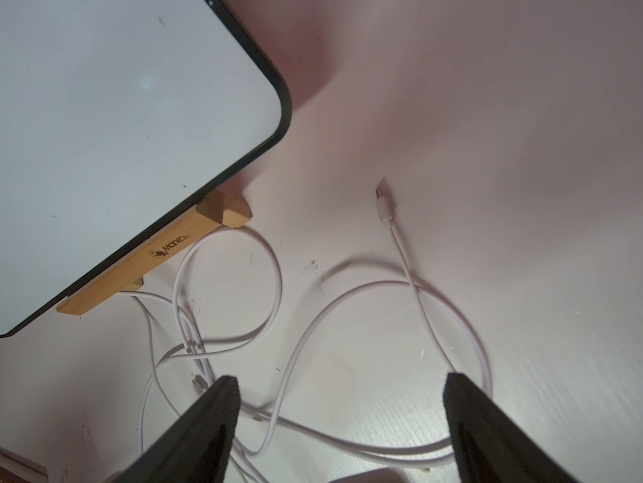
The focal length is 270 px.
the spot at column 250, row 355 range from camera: 23.6 cm
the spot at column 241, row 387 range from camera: 24.1 cm
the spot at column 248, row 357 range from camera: 23.7 cm
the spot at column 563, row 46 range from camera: 13.6 cm
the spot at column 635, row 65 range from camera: 12.3 cm
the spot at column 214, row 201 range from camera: 19.0 cm
